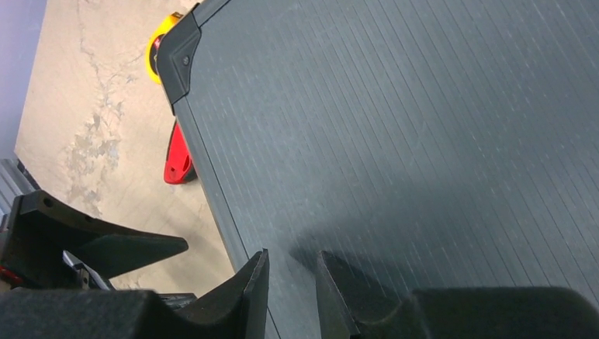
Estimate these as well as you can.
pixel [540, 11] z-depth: 114 mm
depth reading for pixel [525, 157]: 117 mm
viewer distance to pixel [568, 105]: 111 mm
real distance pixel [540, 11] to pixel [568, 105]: 34 mm
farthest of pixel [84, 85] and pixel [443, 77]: pixel [84, 85]
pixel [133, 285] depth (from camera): 402 mm
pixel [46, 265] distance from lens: 227 mm
